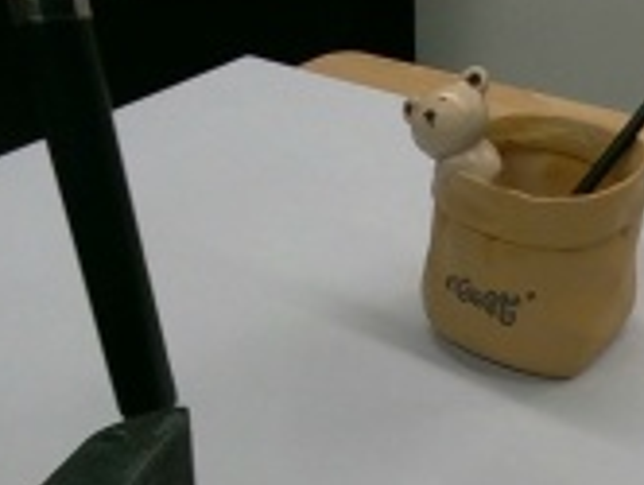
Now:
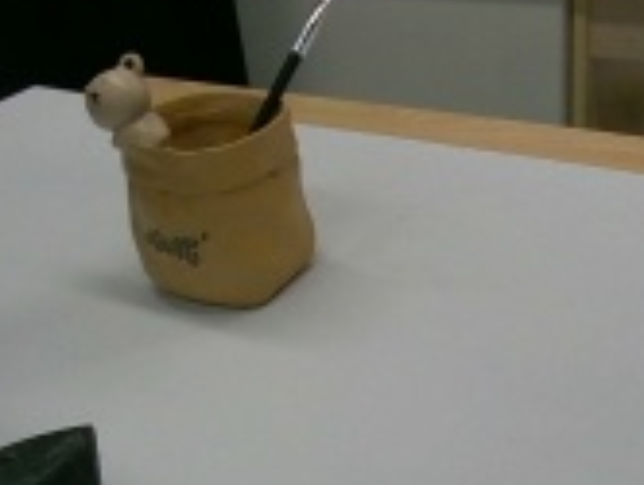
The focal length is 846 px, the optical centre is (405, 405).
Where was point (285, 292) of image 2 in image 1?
[597, 363]
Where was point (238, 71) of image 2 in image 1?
[409, 43]
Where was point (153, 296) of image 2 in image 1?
[433, 345]
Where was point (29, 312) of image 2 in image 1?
[288, 345]
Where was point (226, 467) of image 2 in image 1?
out of view
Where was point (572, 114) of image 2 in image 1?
out of view
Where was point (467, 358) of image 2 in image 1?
out of view
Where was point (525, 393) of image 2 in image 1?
out of view
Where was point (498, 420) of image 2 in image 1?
out of view
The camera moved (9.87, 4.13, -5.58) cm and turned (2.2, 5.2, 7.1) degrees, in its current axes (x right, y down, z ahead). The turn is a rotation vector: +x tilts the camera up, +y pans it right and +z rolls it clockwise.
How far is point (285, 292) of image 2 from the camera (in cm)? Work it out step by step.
Same point in image 1: (597, 363)
Lens distortion: small
Corrected for the turn = (597, 363) rotated by (-2.2, -5.2, -7.1) degrees = (513, 378)
Parallax in x = 513 − 285 = 228 px
Pixels from centre = 513 − 405 = 108 px
Depth = (focal length × move right − pixels from centre × move ahead) ÷ parallax = (846 × 9.87 − 108 × (-5.58)) ÷ 228 = (8350.02 − (-602.64)) ÷ 228 = 8952.66 ÷ 228 = 39.3 cm
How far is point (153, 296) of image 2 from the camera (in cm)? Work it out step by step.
Same point in image 1: (433, 345)
Lens distortion: small
Corrected for the turn = (433, 345) rotated by (-2.2, -5.2, -7.1) degrees = (351, 379)
Parallax in x = 351 − 153 = 198 px
Pixels from centre = 351 − 405 = -54 px
Depth = (focal length × move right − pixels from centre × move ahead) ÷ parallax = (846 × 9.87 − (-54) × (-5.58)) ÷ 198 = (8350.02 − 301.32) ÷ 198 = 8048.7 ÷ 198 = 40.6 cm
